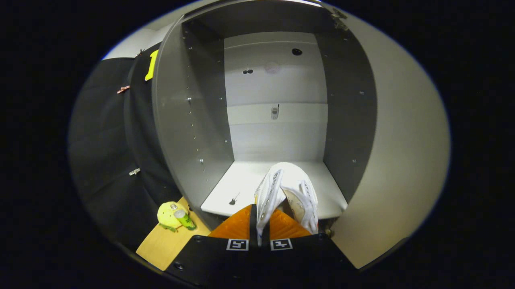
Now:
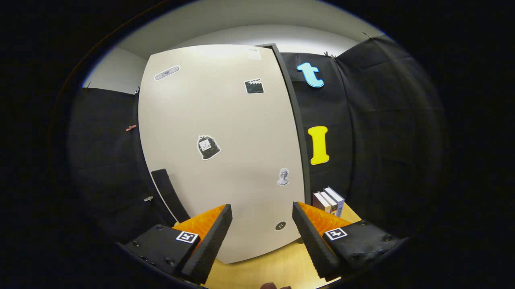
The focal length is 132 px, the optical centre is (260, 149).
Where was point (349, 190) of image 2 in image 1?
hidden
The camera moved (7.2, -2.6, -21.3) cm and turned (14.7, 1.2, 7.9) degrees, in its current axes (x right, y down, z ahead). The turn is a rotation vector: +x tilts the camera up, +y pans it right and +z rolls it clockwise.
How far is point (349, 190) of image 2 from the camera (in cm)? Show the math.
In image 1: hidden, so can't triangulate
Estimated depth ≈ 86.3 cm
